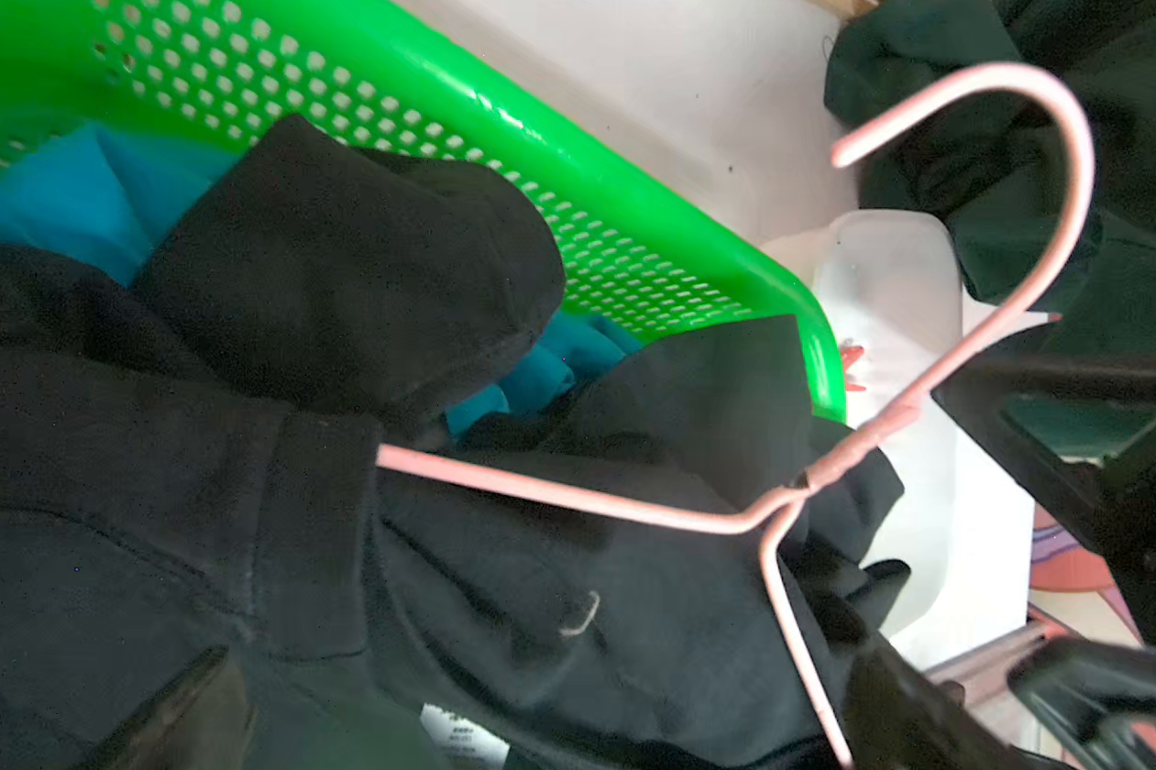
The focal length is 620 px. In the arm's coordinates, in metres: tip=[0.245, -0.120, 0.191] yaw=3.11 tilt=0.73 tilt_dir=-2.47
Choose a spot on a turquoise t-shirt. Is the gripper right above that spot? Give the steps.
Turquoise t-shirt: pixel (84, 194)
Going straight down, the gripper lands at: (407, 567)
Offset right in the picture ≈ -0.061 m
Offset up in the picture ≈ 0.082 m
Picture right, in the arm's axes = (cos(yaw), sin(yaw)) = (cos(3.11), sin(3.11)) = (-1.000, 0.032)
Picture up, in the arm's axes = (-sin(yaw), cos(yaw)) = (-0.032, -1.000)
Move = offset right × picture right + offset up × picture up = -0.061 × (-1.000, 0.032) + 0.082 × (-0.032, -1.000) = (0.058, -0.084) m
Goal = tip + move = (0.245, -0.120) + (0.058, -0.084) = (0.303, -0.204) m
Distance to move = √(0.058² + (-0.084)²) = 0.102 m
Lined up (within 0.02 m)? 0.102 ≥ 0.02, so no
